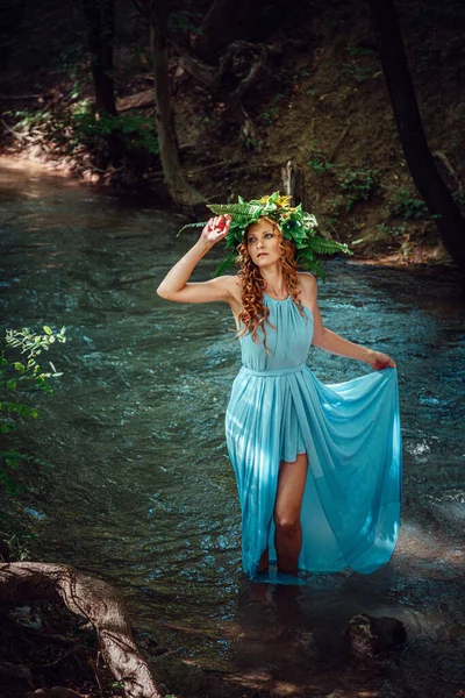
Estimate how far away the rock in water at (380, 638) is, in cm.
442.2
